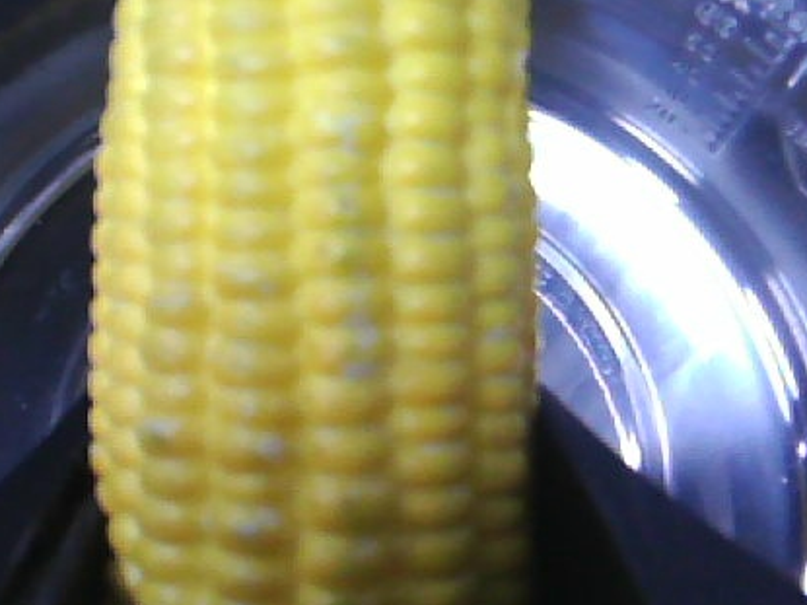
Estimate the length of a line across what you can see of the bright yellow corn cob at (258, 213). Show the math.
Physical size ≈ 4.1 cm
Edges: (96, 213), (531, 213)
Apparent size = 531 − 96 = 435 px
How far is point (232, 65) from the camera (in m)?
0.083
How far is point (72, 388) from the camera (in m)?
0.207
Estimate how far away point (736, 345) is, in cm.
19.3
